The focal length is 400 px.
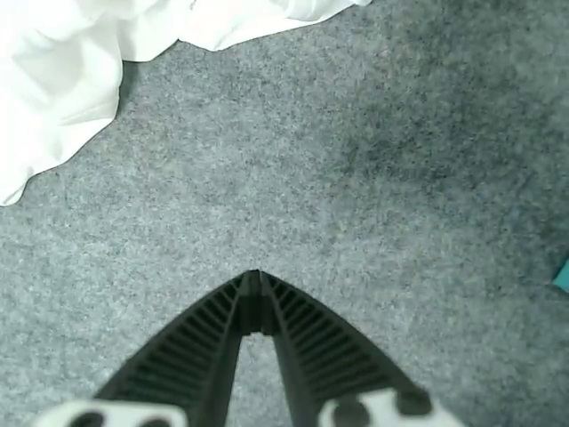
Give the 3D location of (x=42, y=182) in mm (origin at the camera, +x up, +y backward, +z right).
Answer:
(17, -211, -126)

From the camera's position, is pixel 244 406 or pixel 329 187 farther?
pixel 244 406

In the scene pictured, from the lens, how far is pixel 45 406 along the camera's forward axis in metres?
0.237

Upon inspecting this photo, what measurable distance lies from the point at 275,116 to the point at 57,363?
18.7 cm

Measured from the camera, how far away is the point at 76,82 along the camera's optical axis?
0.572ft

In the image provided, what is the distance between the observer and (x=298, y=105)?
7.64 inches

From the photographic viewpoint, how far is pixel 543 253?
19.9cm

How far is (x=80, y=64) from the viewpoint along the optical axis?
172 millimetres

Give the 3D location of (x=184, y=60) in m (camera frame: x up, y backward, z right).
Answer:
(0.074, -0.194, -0.047)

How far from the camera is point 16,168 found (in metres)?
0.202

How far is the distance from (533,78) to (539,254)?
0.084 m

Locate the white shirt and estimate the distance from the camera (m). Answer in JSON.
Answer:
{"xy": [54, 81], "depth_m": 0.168}

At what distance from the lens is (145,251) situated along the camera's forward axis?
8.44 inches

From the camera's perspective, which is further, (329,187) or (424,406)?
(329,187)

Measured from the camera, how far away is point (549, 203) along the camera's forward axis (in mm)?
194

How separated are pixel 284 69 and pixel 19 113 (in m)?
0.121

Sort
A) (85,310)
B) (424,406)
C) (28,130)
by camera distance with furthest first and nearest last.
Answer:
(85,310) > (28,130) > (424,406)

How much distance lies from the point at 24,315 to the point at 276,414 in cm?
15.3
